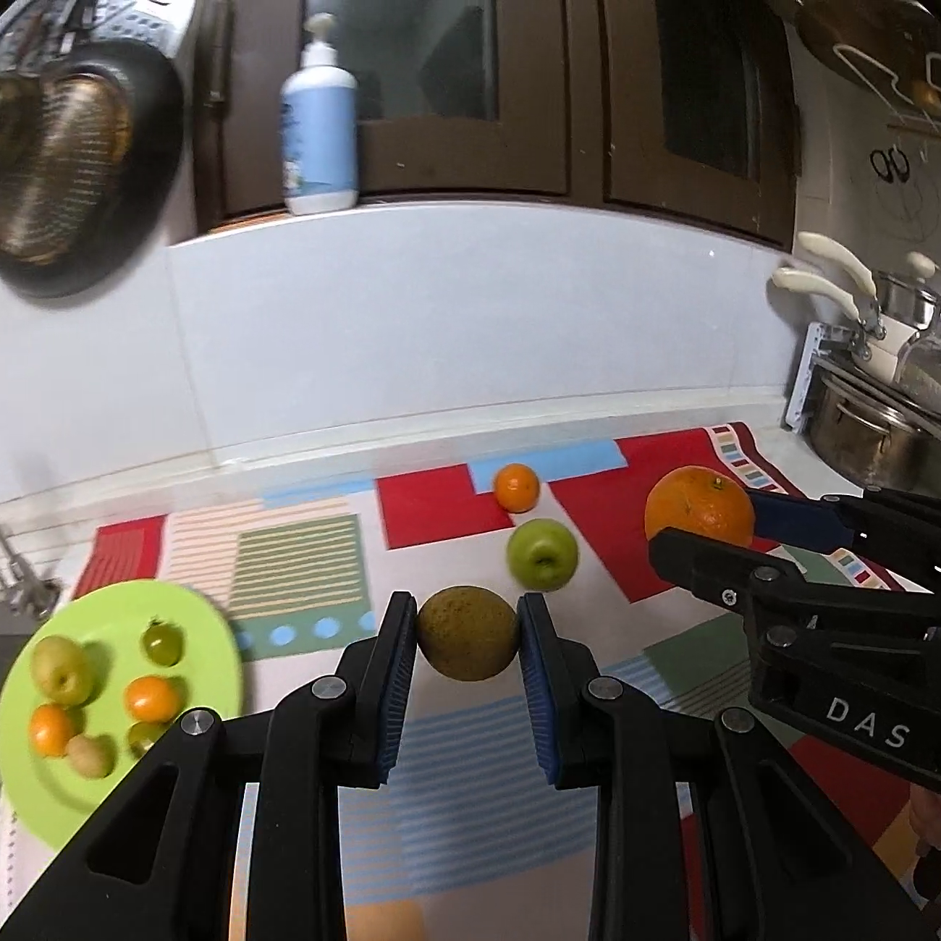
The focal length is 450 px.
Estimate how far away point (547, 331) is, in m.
0.39
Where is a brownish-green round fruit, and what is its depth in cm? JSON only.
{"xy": [467, 633], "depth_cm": 10.4}
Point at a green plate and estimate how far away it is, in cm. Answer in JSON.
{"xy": [109, 615], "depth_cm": 24.9}
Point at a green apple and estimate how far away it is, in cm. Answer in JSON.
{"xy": [543, 554], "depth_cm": 28.1}
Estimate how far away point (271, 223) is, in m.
0.27
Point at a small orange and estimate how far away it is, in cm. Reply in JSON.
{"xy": [516, 488], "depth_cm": 36.0}
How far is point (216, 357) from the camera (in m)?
0.32
